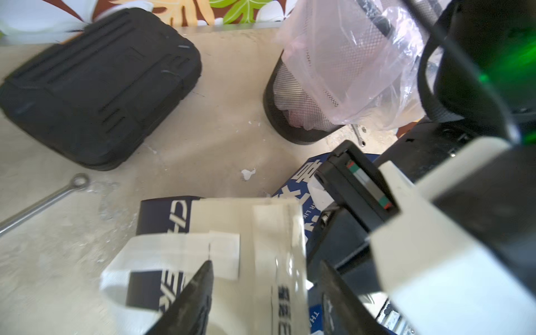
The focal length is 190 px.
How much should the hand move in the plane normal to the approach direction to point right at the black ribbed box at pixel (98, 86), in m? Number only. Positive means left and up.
0.224, 0.063
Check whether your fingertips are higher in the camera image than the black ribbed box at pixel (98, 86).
no
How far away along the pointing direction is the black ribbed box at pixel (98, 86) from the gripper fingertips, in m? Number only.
0.205
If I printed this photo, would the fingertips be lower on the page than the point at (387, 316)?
no
